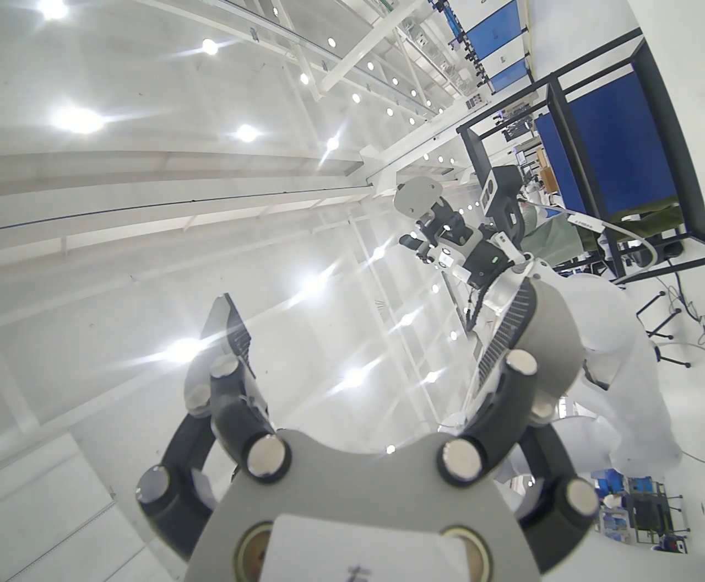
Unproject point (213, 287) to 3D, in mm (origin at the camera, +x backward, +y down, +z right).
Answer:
(-4270, 136, -2485)

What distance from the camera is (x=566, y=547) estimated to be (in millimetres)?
52

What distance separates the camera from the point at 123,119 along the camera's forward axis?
9.786 feet

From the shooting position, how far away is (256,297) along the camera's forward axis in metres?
4.404

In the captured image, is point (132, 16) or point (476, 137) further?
point (132, 16)

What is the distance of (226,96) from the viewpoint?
375.0cm

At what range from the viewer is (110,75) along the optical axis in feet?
9.114

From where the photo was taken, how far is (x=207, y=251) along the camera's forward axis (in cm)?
428.1

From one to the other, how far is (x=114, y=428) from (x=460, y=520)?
204.96 inches

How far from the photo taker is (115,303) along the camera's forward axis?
356.6 centimetres

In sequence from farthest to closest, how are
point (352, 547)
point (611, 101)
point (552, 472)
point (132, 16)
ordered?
point (132, 16) → point (611, 101) → point (552, 472) → point (352, 547)

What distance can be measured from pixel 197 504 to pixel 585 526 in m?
0.093

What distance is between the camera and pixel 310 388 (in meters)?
4.370

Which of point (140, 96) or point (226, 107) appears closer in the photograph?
point (140, 96)

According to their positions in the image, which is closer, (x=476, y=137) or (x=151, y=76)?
(x=476, y=137)

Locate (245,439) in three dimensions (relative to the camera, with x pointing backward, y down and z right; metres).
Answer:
(-0.066, 0.042, -0.031)

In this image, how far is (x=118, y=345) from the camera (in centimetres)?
350.7

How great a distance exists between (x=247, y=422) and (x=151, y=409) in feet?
16.540

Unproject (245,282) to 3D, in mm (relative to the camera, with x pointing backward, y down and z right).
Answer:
(-4377, 45, -1964)

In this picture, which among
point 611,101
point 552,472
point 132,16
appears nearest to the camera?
point 552,472

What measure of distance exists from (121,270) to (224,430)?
502.8cm

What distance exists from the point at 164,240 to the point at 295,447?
507.0 centimetres

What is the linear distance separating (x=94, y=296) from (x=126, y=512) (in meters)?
3.070
